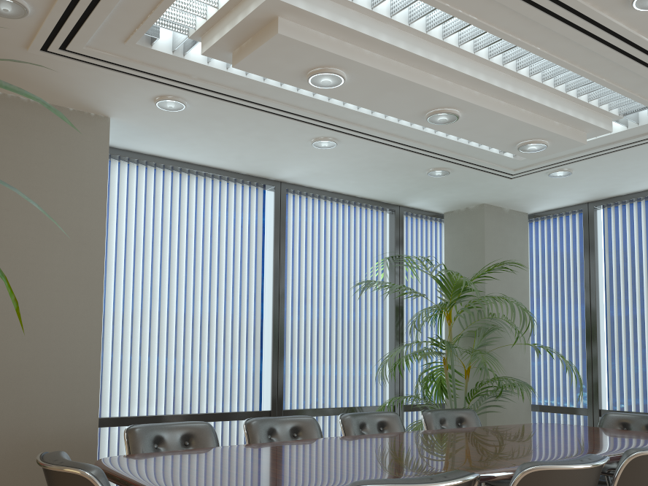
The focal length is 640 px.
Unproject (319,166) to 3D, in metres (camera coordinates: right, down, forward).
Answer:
(-0.04, -0.70, 5.99)

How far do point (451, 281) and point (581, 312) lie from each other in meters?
1.94

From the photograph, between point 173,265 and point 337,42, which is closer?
point 337,42

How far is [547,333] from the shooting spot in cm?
754

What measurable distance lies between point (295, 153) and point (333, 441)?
2.60m

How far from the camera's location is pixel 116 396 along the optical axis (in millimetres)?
5289

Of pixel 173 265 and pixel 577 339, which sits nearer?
pixel 173 265

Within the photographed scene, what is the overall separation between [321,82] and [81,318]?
7.69ft

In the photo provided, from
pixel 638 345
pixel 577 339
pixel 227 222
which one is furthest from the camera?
pixel 577 339

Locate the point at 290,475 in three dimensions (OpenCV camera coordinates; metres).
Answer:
(-0.15, 1.05, 2.82)

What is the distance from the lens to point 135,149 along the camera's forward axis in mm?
5561

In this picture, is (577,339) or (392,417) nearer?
(392,417)

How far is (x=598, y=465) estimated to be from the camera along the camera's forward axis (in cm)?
271

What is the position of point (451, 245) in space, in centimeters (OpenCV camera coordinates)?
(149, 4, 764)

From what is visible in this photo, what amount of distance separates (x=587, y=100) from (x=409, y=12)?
5.52 feet

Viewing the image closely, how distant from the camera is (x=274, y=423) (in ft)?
14.8

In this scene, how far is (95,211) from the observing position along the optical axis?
15.3 feet

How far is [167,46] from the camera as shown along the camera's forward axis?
12.6 feet

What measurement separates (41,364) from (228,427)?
6.89 ft

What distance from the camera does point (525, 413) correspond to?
731 centimetres

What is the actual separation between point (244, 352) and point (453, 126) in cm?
294

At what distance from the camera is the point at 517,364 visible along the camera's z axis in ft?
24.1

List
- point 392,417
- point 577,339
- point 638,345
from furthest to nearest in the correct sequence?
point 577,339 → point 638,345 → point 392,417
